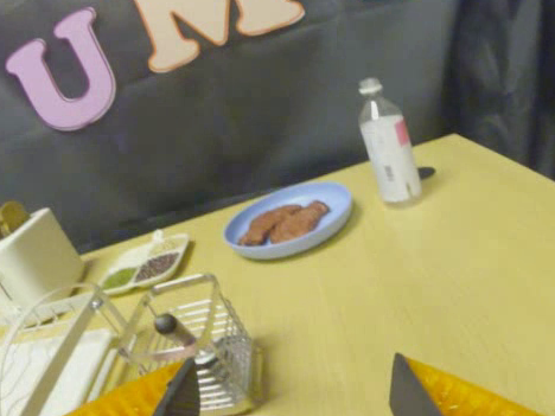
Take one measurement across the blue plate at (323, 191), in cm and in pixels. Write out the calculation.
Actual size: about 21.0 cm
Edge pixels: (227, 242), (352, 200)
Apparent size = sqrt((352 - 227)^2 + (242 - 200)^2) = 132 px
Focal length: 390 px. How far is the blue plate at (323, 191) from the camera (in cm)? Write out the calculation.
Distance = focal length * actual size / apparent size = 390 * 21.0 / 132 = 62.0 cm
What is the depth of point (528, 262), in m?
0.36
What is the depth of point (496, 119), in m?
0.79
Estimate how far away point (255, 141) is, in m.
0.87
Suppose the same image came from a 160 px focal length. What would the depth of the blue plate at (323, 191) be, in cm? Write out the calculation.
Distance = focal length * actual size / apparent size = 160 * 21.0 / 132 = 25.5 cm
